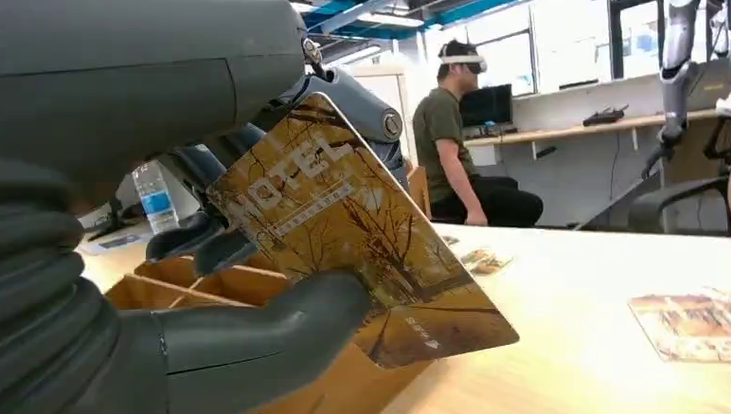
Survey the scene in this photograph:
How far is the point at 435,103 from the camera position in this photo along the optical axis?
5.422ft

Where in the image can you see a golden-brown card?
[358, 260]

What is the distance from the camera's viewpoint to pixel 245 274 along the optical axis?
9.53 inches

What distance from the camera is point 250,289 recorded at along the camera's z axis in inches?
9.53

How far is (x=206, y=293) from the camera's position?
0.254 meters

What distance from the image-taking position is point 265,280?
0.232m
